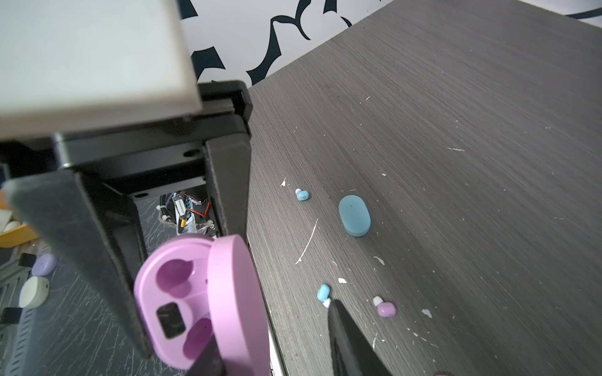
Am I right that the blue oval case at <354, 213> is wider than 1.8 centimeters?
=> Yes.
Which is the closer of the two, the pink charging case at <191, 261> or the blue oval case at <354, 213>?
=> pink charging case
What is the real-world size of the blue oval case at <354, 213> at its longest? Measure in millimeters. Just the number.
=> 60
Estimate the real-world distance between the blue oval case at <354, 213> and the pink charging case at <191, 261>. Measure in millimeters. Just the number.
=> 260
